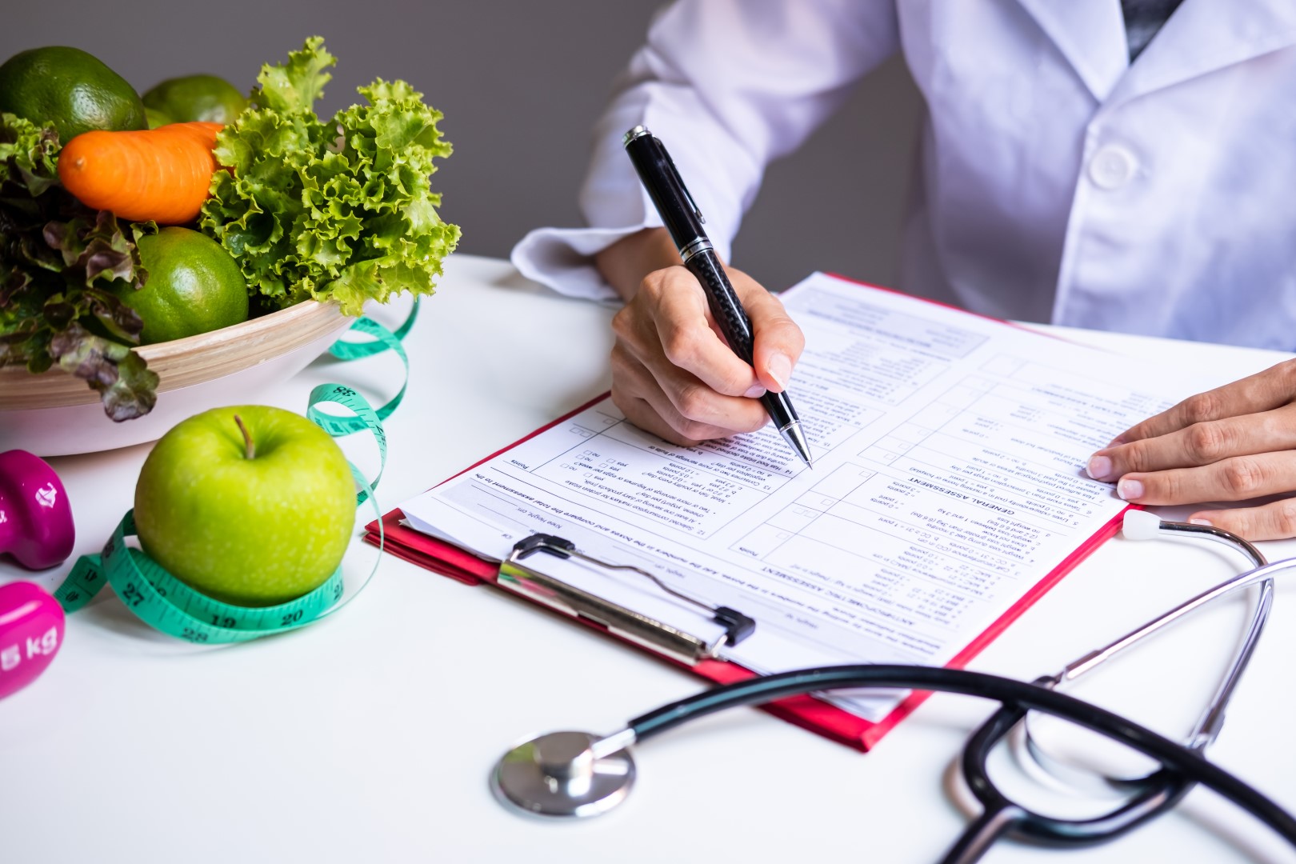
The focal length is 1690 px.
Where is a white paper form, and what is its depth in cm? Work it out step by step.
Pixel: (867, 506)
Endpoints: (420, 526), (1191, 390)
Span in the image = √((1191 - 420)² + (526 - 390)²) = 783 px
Actual span ≈ 27.8 cm
Depth = focal length × actual span / span in the image = 1690 × 27.8 / 783 = 60.0 cm
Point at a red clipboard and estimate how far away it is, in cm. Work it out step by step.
Pixel: (722, 669)
Endpoints: (365, 539), (976, 653)
Span in the image = √((976 - 365)² + (653 - 539)²) = 622 px
Actual span ≈ 19.3 cm
Depth = focal length × actual span / span in the image = 1690 × 19.3 / 622 = 52.4 cm
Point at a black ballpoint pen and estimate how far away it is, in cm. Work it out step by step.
Pixel: (706, 266)
Endpoints: (634, 129), (808, 462)
Span in the image = √((808 - 634)² + (462 - 129)²) = 376 px
Actual span ≈ 14.6 cm
Depth = focal length × actual span / span in the image = 1690 × 14.6 / 376 = 65.6 cm
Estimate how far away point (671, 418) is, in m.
0.623
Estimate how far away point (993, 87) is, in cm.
84.2
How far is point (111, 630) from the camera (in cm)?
53.2
